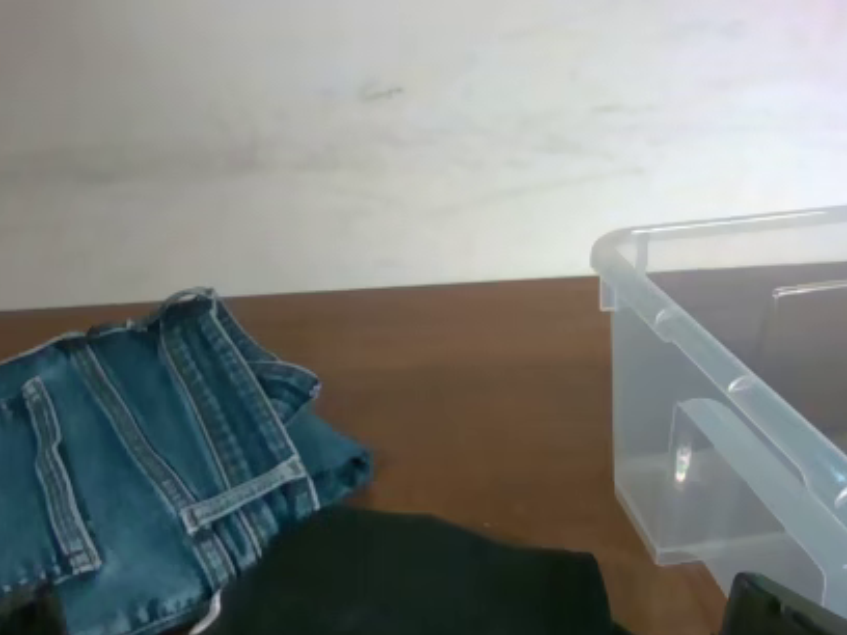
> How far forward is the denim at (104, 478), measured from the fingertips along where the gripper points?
I'd say 0.205 metres.
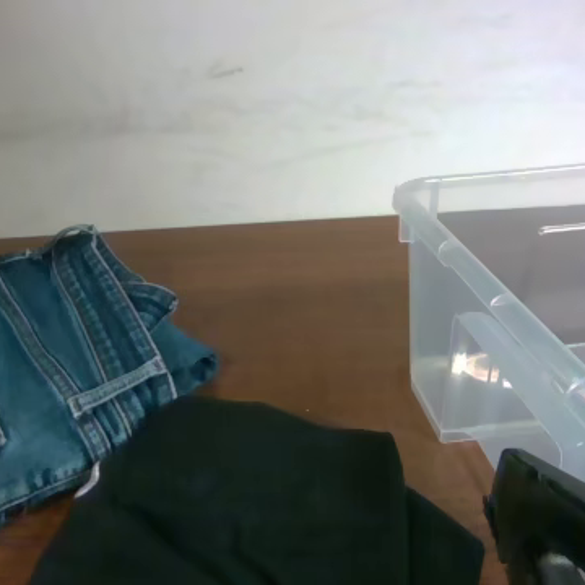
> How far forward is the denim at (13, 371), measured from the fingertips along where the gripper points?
I'd say 0.207 metres.
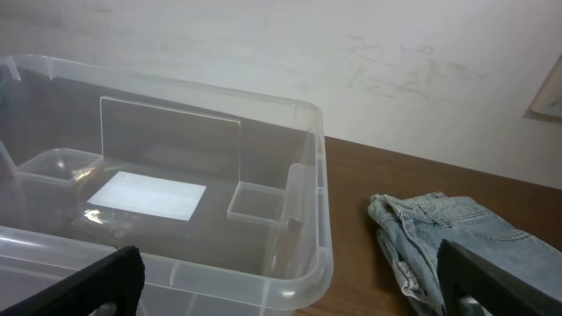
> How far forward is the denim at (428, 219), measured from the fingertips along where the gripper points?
I'd say 0.222 metres.
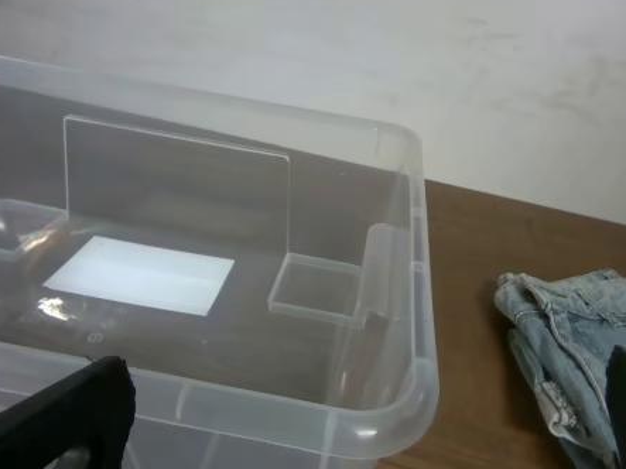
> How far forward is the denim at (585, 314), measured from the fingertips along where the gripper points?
I'd say 0.218 metres.
